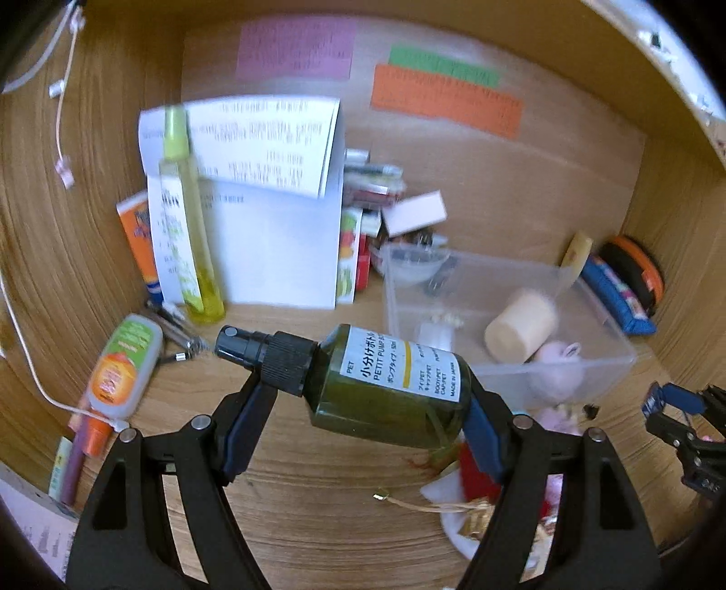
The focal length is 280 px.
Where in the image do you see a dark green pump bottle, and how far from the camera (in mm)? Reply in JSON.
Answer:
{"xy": [390, 381], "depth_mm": 87}

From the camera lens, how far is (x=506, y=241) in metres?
0.41

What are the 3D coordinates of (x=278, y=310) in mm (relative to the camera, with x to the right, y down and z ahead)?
(-95, 17, 299)

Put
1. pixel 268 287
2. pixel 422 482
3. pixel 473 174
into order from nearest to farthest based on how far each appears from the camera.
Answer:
1. pixel 422 482
2. pixel 268 287
3. pixel 473 174

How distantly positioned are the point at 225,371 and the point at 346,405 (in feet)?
0.61

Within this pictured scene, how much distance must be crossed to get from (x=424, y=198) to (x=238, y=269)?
219 millimetres

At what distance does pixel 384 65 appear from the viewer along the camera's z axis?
0.25 meters

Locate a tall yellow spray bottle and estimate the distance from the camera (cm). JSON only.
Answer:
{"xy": [188, 218], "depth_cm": 19.9}

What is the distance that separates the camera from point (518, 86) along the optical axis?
25.8 cm

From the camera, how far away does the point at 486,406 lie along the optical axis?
0.269 feet

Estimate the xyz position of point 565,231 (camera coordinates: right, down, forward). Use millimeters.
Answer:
(356, -112, 394)

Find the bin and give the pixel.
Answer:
(590, 359)

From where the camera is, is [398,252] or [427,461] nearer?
[427,461]

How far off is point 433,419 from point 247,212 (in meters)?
0.24

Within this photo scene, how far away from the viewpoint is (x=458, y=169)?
1.120 ft

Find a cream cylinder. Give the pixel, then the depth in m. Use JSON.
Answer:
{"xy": [522, 325], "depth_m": 0.231}

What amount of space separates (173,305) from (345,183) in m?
0.23

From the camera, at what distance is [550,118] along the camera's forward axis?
0.28 m

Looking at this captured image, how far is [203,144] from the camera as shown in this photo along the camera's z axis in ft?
0.58

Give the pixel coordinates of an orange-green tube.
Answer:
(120, 368)

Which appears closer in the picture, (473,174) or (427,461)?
(427,461)

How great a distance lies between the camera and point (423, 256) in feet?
0.96
